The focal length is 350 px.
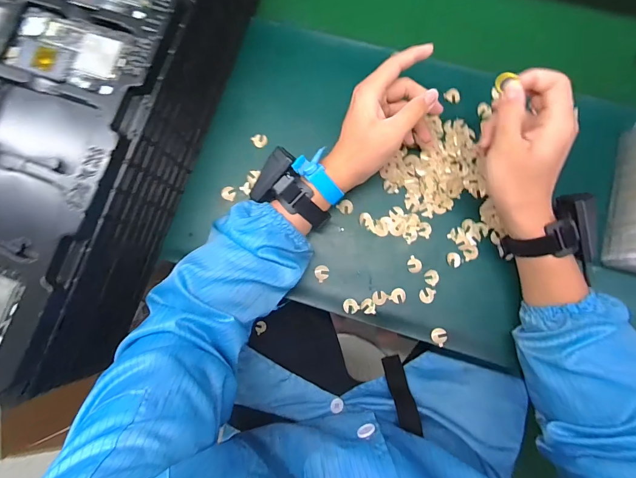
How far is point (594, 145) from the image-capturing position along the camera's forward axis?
0.471 metres

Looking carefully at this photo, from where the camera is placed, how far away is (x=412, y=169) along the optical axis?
0.451 meters

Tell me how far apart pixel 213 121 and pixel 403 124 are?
257 millimetres

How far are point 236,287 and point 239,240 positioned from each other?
0.050m

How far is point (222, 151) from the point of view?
18.62 inches

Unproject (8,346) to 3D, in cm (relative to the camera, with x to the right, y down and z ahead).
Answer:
(-27.4, 9.4, 31.3)

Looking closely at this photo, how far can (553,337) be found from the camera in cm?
36.5

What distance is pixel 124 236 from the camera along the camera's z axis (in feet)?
1.258

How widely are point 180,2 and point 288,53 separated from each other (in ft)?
0.534

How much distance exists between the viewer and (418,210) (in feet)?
1.479

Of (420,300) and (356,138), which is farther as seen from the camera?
(420,300)

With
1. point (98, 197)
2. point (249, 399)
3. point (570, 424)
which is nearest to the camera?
point (98, 197)

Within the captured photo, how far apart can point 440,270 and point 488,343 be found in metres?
0.097

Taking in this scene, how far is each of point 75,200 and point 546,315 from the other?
1.558 feet

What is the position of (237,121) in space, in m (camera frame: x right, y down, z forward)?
(-0.109, -0.160, 0.472)

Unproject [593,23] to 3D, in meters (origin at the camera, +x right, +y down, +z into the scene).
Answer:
(0.372, -0.291, 0.473)

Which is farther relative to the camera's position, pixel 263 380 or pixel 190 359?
pixel 263 380

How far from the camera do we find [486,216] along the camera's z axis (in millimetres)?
445

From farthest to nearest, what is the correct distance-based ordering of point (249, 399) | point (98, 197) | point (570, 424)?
point (249, 399) → point (570, 424) → point (98, 197)

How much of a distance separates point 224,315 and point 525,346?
1.057 ft

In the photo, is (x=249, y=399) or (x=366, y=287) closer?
(x=366, y=287)

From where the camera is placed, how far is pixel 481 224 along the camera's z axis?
44.6 centimetres

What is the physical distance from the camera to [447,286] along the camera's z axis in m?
0.439
